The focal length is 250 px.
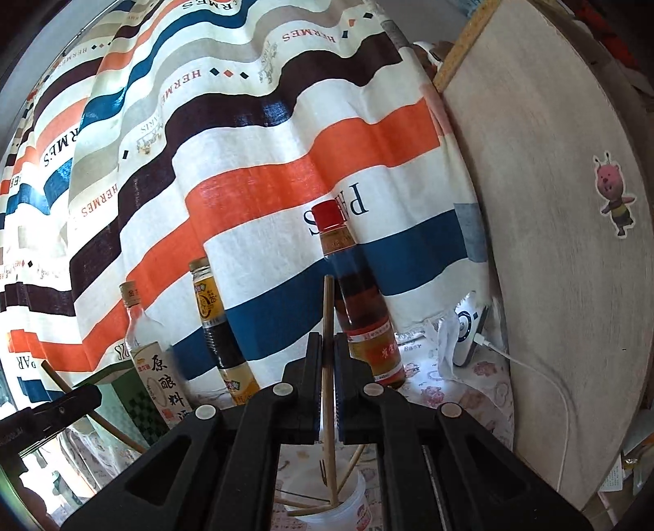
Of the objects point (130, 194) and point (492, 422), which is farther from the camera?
point (130, 194)

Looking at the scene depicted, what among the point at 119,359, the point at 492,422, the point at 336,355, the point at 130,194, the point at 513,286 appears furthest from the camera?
the point at 119,359

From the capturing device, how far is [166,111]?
235 millimetres

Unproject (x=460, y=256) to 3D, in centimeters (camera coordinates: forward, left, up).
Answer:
(28.5, -16.9, 2.4)

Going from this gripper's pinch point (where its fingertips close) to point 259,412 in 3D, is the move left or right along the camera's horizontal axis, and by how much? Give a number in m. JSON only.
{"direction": "left", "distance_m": 0.022}

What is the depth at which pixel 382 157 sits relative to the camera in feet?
0.845

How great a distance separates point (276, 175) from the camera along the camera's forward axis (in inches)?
11.75

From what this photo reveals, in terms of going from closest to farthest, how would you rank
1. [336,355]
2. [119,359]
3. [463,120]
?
[336,355] → [463,120] → [119,359]

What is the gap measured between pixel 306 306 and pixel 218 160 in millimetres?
199

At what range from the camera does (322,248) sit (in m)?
0.308

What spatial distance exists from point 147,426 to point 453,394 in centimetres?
44.1

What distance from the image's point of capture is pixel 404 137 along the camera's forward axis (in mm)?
253

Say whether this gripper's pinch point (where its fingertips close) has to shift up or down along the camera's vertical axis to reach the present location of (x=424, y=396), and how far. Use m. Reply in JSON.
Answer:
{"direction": "down", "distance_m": 0.108}

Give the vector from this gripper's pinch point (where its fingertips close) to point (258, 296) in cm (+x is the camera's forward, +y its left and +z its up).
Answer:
(12.7, 7.3, 1.4)

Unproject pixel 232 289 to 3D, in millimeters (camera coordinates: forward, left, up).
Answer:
(250, 99, -15)

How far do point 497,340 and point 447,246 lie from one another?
5.51 inches

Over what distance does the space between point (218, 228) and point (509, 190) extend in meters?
0.289

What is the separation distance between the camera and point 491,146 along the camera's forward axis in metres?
0.172

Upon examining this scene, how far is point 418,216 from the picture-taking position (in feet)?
0.922

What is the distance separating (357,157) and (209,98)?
0.209 meters

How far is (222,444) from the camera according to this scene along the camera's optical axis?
61 millimetres

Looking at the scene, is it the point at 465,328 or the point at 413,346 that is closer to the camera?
the point at 465,328

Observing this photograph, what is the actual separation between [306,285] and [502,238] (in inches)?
8.95

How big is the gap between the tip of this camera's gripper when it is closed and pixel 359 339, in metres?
0.173

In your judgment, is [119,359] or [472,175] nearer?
[472,175]

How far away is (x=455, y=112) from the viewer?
0.196 m

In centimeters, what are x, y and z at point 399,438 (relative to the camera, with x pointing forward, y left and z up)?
(5.6, -2.0, -4.4)
